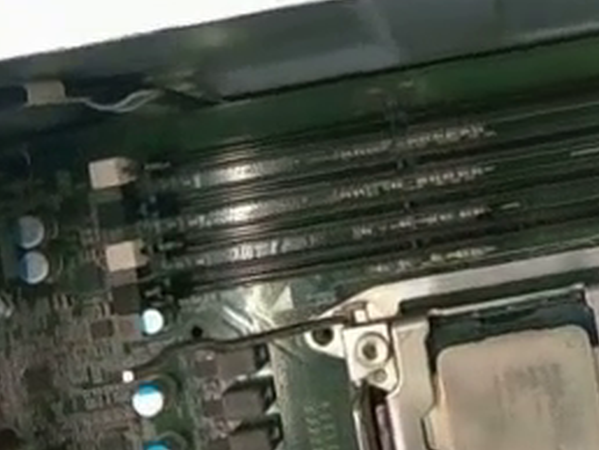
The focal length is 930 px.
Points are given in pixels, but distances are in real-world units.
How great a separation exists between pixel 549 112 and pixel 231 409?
10.8 centimetres

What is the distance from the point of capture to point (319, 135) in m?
0.236

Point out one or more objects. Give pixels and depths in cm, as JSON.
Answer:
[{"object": "cpu", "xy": [525, 414], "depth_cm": 22.5}]

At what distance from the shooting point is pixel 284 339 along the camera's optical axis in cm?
24.3

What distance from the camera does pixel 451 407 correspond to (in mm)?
228

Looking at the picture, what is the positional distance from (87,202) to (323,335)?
0.070m

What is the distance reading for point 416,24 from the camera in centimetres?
18.0

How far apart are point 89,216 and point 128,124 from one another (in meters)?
0.026

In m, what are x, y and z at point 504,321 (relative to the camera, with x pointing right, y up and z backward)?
(0.051, -0.024, -0.227)

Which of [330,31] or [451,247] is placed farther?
[451,247]

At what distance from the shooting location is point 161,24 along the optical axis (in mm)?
89

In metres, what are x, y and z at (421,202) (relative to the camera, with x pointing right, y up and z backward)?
(0.031, 0.006, -0.232)

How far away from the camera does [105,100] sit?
0.220 m

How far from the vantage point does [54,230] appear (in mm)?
251

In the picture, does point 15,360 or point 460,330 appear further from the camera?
point 15,360

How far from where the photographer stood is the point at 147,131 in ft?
0.802

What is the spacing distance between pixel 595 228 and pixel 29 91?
134mm

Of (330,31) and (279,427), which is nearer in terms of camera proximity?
(330,31)
